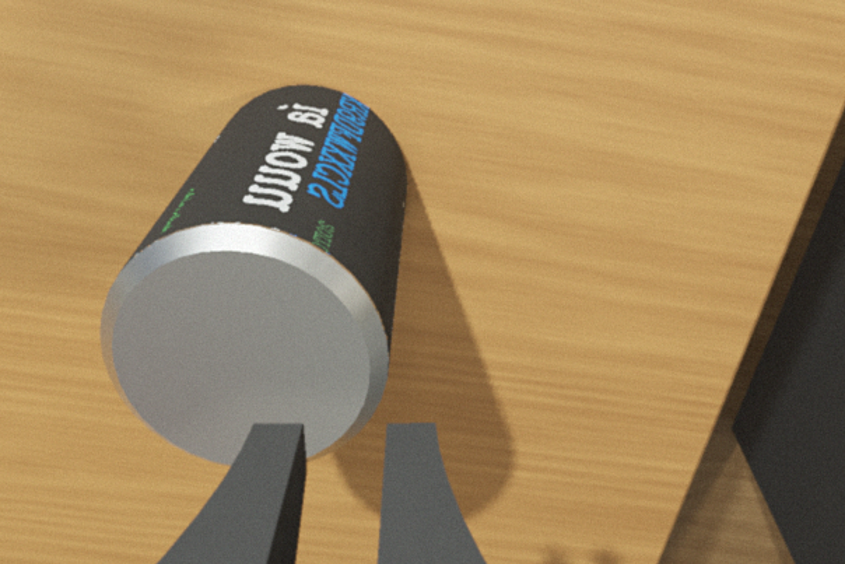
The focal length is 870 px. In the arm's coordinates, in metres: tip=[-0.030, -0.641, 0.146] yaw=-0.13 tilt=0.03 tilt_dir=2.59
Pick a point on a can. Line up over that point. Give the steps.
Can: at (266, 282)
Spot straight below the gripper: (402, 91)
Gap right in the image ≈ -0.023 m
Gap up in the image ≈ -0.008 m
Image right, in the arm's axes = (cos(yaw), sin(yaw)) = (cos(-0.13), sin(-0.13)) = (0.992, -0.130)
Image up, in the arm's axes = (-sin(yaw), cos(yaw)) = (0.130, 0.992)
Move = gap right × image right + gap up × image up = -0.023 × (0.992, -0.130) + (-0.008) × (0.130, 0.992) = (-0.024, -0.005) m
Goal = tip + move = (-0.030, -0.641) + (-0.024, -0.005) = (-0.054, -0.646) m
Length of the move = √((-0.024)² + (-0.005)²) = 0.025 m
Lined up already (within 0.02 m)? 0.025 ≥ 0.02, so no
